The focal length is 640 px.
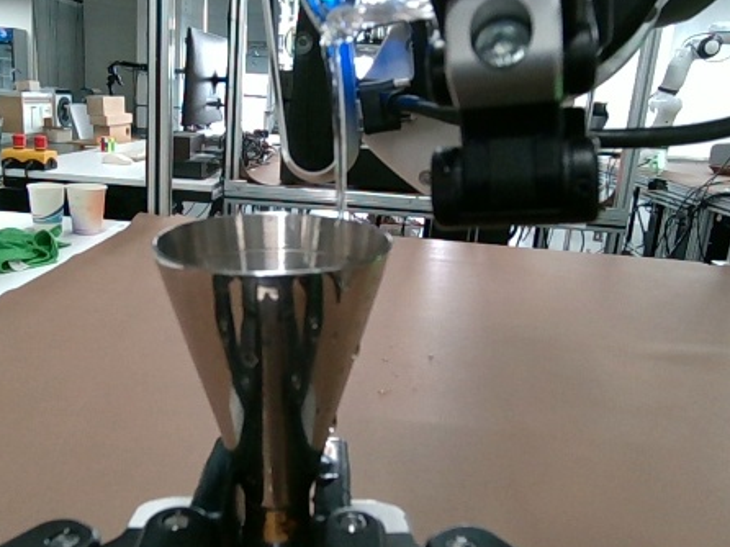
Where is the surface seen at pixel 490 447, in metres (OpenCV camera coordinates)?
(0.102, 0.143, 0.533)

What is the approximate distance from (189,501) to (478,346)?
2.114 feet

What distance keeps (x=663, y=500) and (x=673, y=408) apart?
178 mm

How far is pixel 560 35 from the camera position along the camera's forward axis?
5.08 inches

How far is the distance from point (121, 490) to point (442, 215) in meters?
0.359

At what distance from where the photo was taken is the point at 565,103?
0.529ft

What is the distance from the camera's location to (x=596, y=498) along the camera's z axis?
47.8 cm

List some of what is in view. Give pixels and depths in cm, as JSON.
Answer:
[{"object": "jigger", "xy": [272, 348], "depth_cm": 11.2}]

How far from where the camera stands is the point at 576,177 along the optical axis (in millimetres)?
154

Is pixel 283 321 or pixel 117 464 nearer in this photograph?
pixel 283 321

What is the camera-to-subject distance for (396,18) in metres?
0.171

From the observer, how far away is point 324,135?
9.85 inches

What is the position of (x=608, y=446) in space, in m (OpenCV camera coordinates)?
(0.205, 0.146, 0.556)

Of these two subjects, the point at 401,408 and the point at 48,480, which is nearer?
the point at 48,480

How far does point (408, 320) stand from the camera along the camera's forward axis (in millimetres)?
818

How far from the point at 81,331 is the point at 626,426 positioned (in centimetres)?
56.2

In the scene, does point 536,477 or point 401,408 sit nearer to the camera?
point 536,477

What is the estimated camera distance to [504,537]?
42.4 cm
